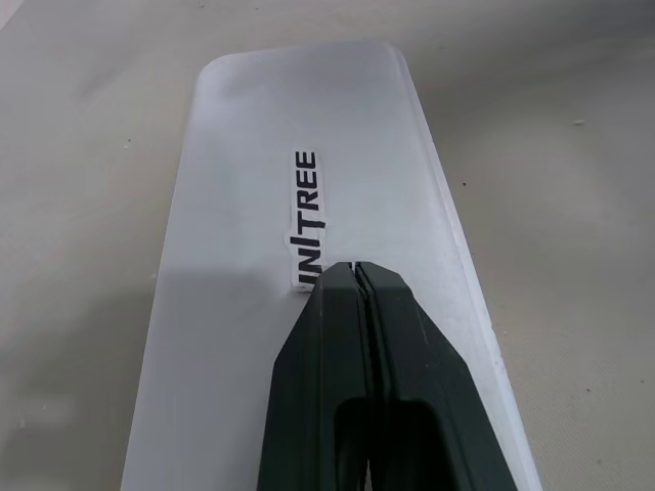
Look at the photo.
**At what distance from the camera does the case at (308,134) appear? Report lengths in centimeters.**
About 12.8 cm.

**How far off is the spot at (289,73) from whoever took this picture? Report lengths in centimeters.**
The spot at (289,73) sits about 14.6 cm away.

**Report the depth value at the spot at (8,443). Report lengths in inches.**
About 4.3 in.

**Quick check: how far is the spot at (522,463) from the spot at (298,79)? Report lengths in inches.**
They're about 5.2 in apart.

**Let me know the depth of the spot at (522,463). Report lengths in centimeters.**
I'd say 7.9 cm.

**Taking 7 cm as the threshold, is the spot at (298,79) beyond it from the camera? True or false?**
true

